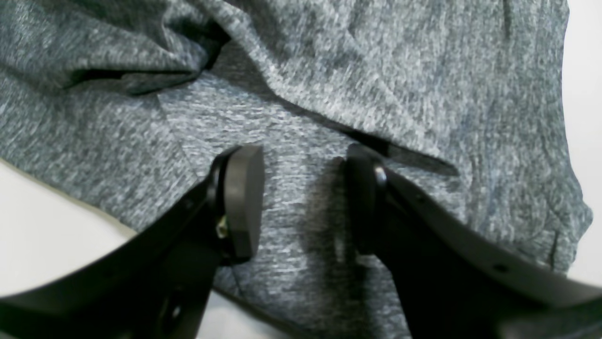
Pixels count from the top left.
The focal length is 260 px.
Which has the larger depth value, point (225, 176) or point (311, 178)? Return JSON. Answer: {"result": "point (311, 178)"}
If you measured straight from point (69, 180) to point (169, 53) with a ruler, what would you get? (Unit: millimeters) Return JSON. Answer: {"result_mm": 68}
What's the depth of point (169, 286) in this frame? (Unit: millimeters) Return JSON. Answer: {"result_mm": 63}
